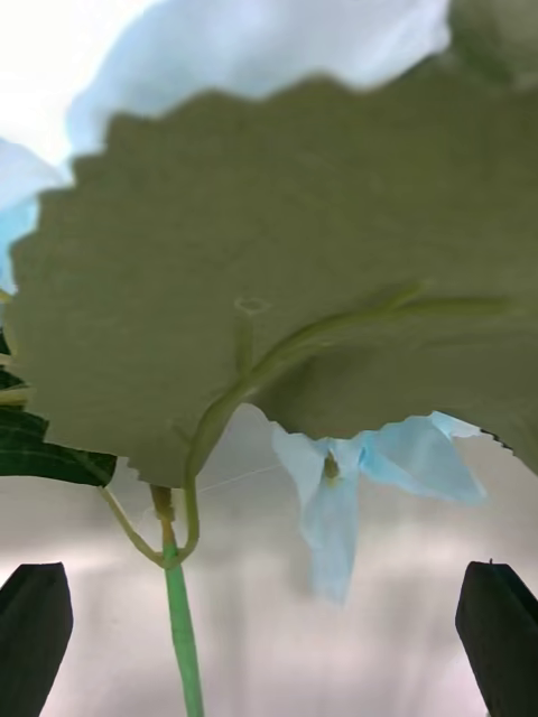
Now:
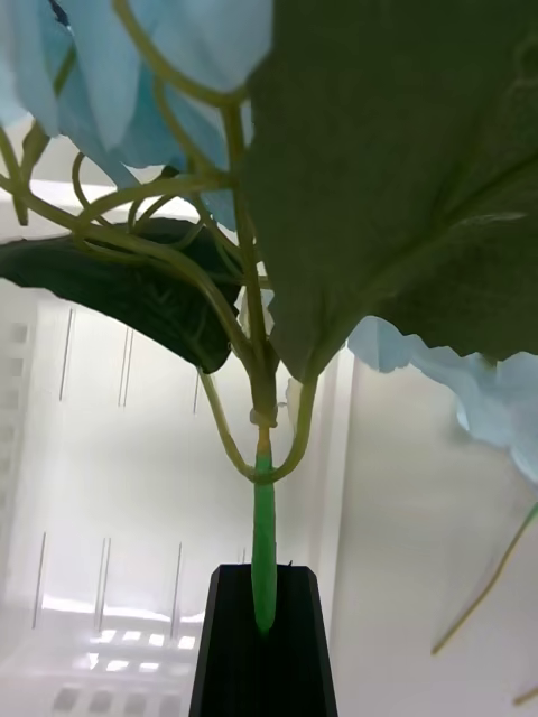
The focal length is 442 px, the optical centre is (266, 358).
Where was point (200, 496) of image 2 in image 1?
out of view
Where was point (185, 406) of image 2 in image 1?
out of view
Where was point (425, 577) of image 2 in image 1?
out of view
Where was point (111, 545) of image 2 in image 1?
out of view
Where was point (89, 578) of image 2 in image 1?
out of view
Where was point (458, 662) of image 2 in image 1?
out of view
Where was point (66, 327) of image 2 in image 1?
out of view
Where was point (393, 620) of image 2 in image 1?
out of view
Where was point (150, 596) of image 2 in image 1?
out of view
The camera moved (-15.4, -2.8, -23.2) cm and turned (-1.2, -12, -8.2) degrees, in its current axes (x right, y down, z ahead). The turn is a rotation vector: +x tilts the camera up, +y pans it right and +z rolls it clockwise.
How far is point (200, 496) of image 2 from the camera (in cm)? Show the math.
In image 1: out of view, so can't triangulate
Estimated depth ≈ 35.6 cm
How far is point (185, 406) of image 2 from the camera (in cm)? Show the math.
In image 1: out of view, so can't triangulate
Estimated depth ≈ 35.9 cm
